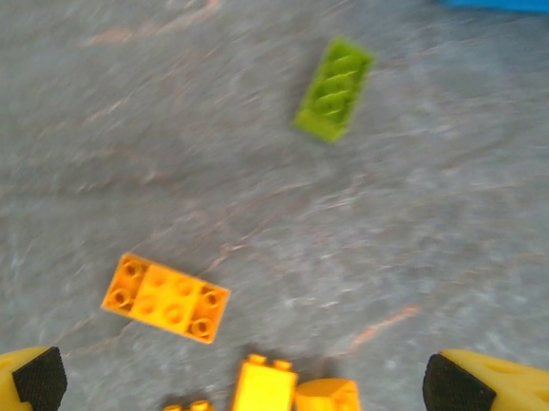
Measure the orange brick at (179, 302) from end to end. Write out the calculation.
Actual size ≈ 6.5 cm
Opposite edges: (112, 279), (221, 317)
Apparent size = √((221 − 112)² + (317 − 279)²) = 115 px
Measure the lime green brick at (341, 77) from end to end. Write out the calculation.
Actual size ≈ 6.7 cm
Opposite edges: (314, 135), (357, 46)
Apparent size = √((357 − 314)² + (135 − 46)²) = 99 px
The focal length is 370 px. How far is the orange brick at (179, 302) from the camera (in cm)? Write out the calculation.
Depth = focal length × actual size / apparent size = 370 × 6.5 / 115 = 20.9 cm
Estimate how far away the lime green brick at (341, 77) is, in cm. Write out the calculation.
Depth = focal length × actual size / apparent size = 370 × 6.7 / 99 = 25.0 cm
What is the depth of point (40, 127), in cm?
23.4
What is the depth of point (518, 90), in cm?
29.7
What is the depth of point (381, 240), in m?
0.257
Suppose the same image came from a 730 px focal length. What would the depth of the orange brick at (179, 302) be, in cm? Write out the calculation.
Depth = focal length × actual size / apparent size = 730 × 6.5 / 115 = 41.3 cm
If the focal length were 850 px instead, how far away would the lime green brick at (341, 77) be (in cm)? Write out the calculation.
Depth = focal length × actual size / apparent size = 850 × 6.7 / 99 = 57.5 cm
